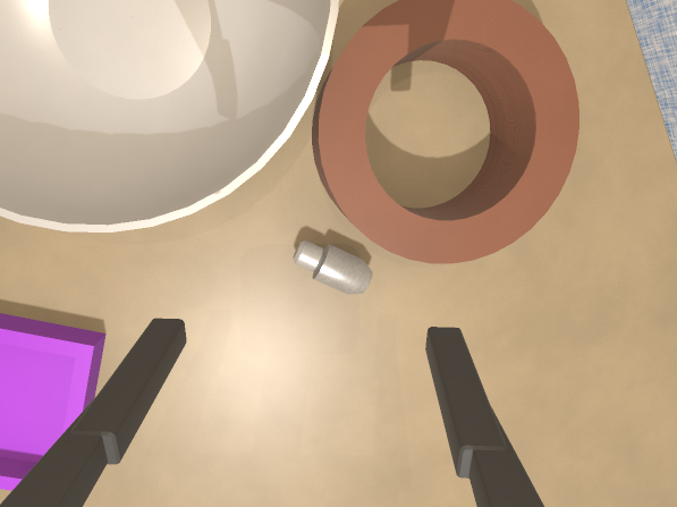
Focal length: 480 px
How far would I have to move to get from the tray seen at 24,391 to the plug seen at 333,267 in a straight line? 7.1 inches
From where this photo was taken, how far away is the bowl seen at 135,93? 9.0 inches
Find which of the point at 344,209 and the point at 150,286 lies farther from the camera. the point at 150,286
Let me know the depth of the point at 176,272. 10.0 inches
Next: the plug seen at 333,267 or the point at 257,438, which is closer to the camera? the plug seen at 333,267
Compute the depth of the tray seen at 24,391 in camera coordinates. 10.1 inches
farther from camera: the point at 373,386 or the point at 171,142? the point at 373,386
